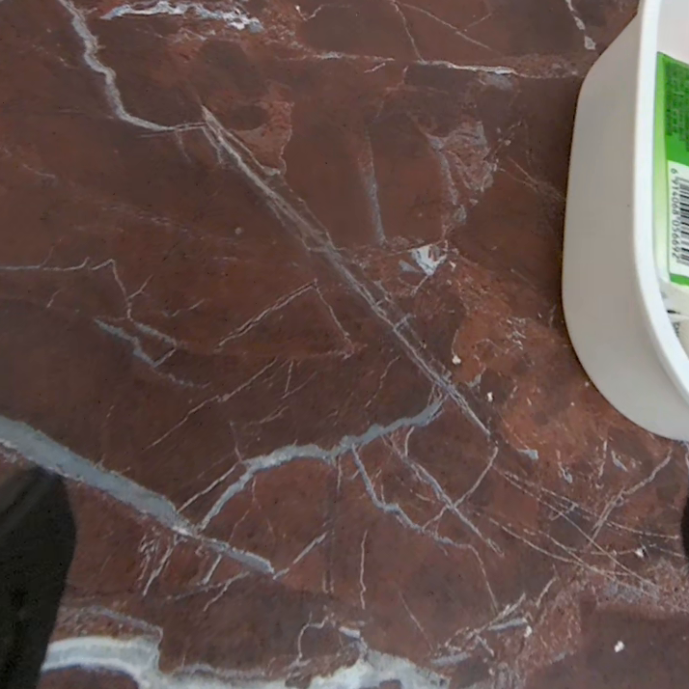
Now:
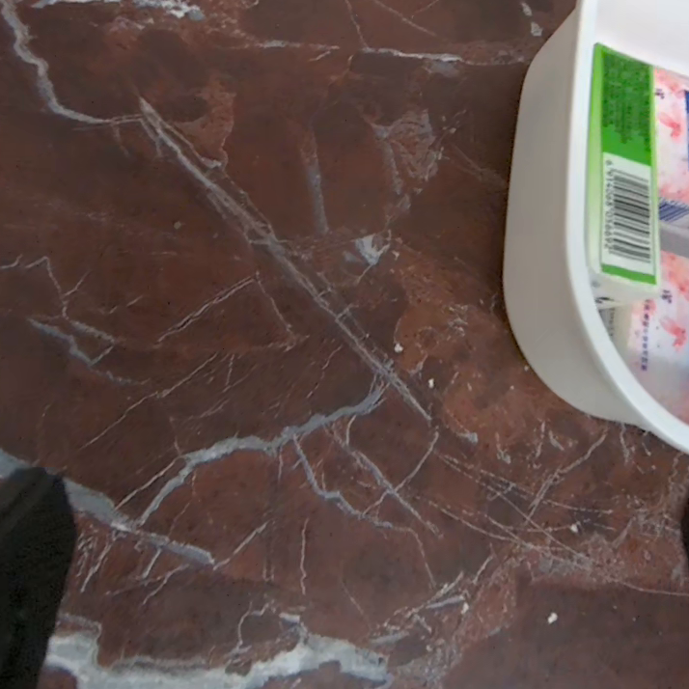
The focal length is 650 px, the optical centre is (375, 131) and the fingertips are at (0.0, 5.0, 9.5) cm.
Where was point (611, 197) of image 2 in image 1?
[678, 205]
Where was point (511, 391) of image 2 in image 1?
[572, 407]
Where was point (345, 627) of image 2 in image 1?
[406, 645]
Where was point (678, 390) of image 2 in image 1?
out of view
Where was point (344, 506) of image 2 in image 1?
[403, 519]
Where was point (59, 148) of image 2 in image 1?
[125, 153]
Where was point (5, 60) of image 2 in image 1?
[75, 69]
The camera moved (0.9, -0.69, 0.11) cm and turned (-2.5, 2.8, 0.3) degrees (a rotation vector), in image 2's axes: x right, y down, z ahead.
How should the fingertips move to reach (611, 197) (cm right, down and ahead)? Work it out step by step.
Same point in image 1: (678, 205)
Lens distortion: small
Without the rotation = (678, 205) rotated by (2.5, -2.8, -0.3) degrees = (639, 174)
Parallax in x = 639 − 611 = 28 px
Pixels from centre = 639 − 375 = 264 px
Depth = (focal length × move right − pixels from centre × move ahead) / parallax = (650 × 0.9 − 264 × 0.11) / 28 = (585 − 29.04) / 28 = 555.96 / 28 = 19.9 cm
Right of the camera = (x − centre x) × depth / focal length = (611 − 375) × 19.9 / 650 = 7.2 cm
Down from the camera = (y − centre y) × depth / focal length = (197 − 131) × 19.9 / 650 = 2.0 cm
Offset = (right, down, depth) − fingertips = (7.2, 2.0, 19.9) − (0.0, 5.0, 9.5) = (7.2, -3.0, 10.4) cm
Would the fingertips close on that exact spot? no
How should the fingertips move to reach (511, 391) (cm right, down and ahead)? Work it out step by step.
Same point in image 1: (572, 407)
Lens distortion: small
Without the rotation = (572, 407) rotated by (2.5, -2.8, -0.3) degrees = (536, 370)
Parallax in x = 536 − 511 = 25 px
Pixels from centre = 536 − 375 = 161 px
Depth = (focal length × move right − pixels from centre × move ahead) / parallax = (650 × 0.9 − 161 × 0.11) / 25 = (585 − 17.71) / 25 = 567.29 / 25 = 22.7 cm
Right of the camera ≈ 4.8 cm
Down from the camera ≈ 8.5 cm
Offset = (right, down, depth) − fingertips = (4.8, 8.5, 22.7) − (0.0, 5.0, 9.5) = (4.8, 3.5, 13.2) cm
Would the fingertips close on that exact spot? no
